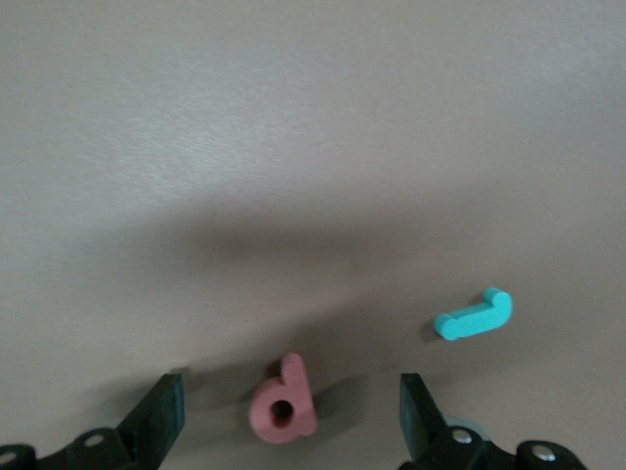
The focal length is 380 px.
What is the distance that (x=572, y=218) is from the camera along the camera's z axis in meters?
0.17

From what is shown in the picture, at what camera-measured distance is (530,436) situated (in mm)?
179

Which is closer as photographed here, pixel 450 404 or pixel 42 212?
pixel 42 212

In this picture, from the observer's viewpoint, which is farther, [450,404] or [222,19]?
[450,404]

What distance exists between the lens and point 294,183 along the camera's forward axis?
0.15 m

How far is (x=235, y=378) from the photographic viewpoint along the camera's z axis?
15.4 centimetres

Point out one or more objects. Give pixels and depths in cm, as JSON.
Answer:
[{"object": "salmon letter", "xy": [283, 408], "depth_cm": 15.9}]

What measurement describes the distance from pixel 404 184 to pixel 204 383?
4.49 inches

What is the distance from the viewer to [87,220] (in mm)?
139

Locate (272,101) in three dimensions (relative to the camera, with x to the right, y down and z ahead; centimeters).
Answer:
(-1.7, -5.2, 14.3)

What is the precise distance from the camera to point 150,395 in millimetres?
131

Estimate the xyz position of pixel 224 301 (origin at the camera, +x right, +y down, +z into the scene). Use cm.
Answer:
(-3.6, 2.4, 15.0)

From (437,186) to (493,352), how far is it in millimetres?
80

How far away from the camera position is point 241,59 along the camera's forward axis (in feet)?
0.46

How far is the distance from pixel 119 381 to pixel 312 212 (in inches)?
3.94

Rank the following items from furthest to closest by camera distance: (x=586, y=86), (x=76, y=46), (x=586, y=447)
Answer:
1. (x=586, y=447)
2. (x=586, y=86)
3. (x=76, y=46)

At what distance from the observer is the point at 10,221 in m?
0.14

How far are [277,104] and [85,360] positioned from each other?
12.2cm
